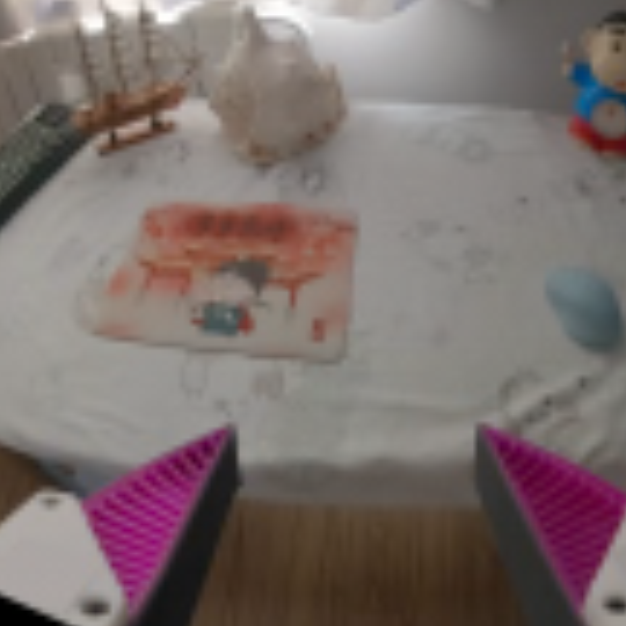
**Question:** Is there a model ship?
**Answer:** Yes, a model sailing ship.

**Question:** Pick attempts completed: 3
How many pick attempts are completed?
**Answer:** 3 pick attempts have been completed.

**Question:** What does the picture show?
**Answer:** It shows a gripper facing a cloth-covered table with a mat, a model ship, a figurine and a few other objects on it.

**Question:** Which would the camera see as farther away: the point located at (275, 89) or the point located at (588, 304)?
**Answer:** The point located at (275, 89) is further.

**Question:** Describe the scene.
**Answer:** A surface covered with a white patterned cloth holds a model sailing ship, a large pale shell-like object, a red-and-white mat and a rounded pale blue object. A cartoon figurine in a blue top stands at the right, and part of a dark keyboard-like object shows at the left. Two gripper fingers with magenta ribbed parts reach in from the bottom.

